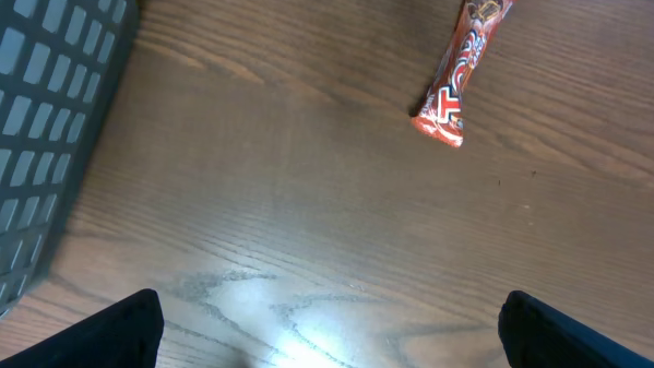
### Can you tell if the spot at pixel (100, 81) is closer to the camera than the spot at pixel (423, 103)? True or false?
True

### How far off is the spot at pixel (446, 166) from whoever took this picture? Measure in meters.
0.362 metres

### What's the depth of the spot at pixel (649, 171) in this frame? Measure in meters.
0.367 metres

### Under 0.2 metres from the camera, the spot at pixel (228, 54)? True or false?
False

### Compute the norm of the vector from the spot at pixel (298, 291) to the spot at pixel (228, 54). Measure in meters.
0.250 metres

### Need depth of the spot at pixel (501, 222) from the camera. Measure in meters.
0.364 metres

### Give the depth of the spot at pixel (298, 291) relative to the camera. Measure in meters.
0.360 metres

